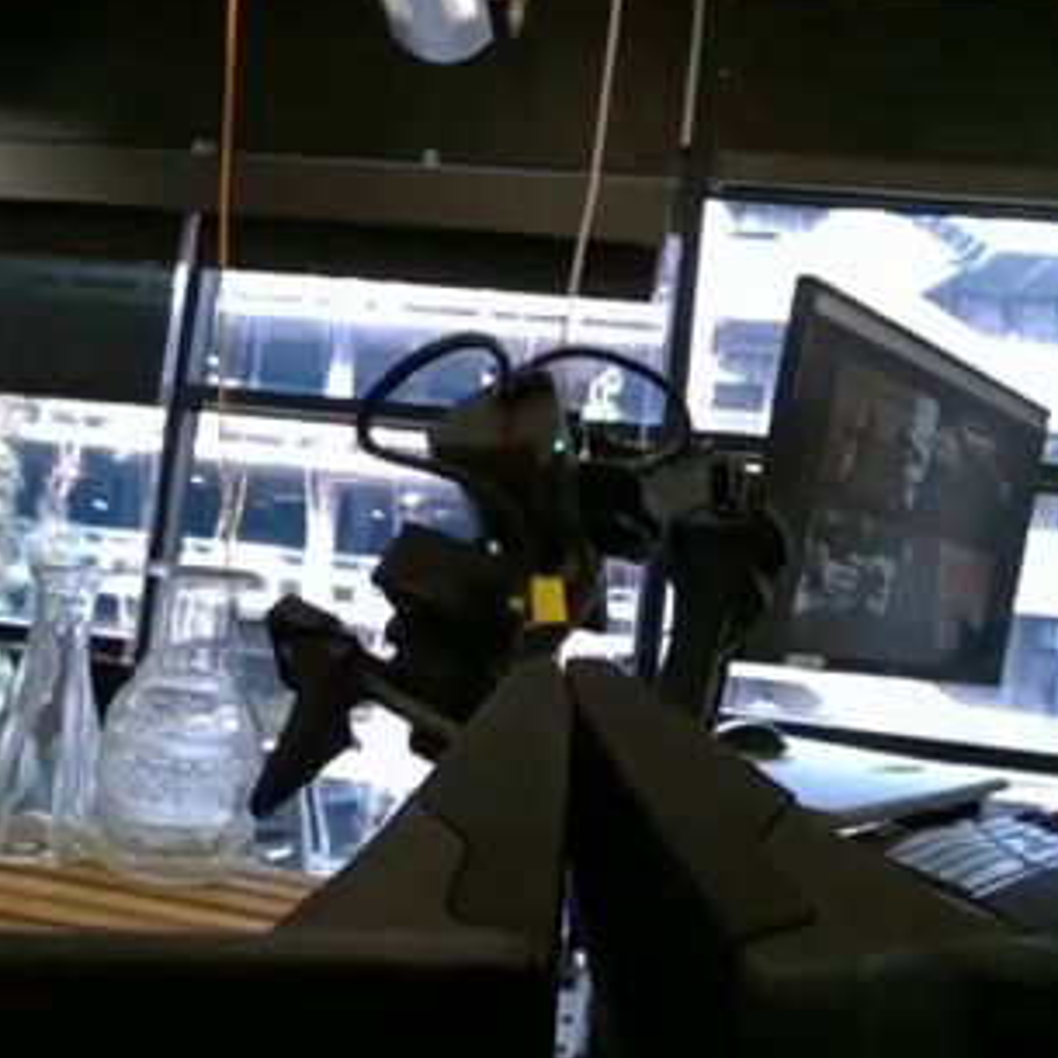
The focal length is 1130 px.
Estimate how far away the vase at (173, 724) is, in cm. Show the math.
Physical size ≈ 6.4 cm
Opposite edges: (108, 716), (256, 735)
Size in the image = √((256 − 108)² + (735 − 716)²) = 149 px
Distance = focal length × physical size ÷ size in the image = 1130 × 6.4 ÷ 149 = 48.5 cm
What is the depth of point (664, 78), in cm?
331.6
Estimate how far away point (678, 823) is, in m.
0.071
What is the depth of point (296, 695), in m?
0.509
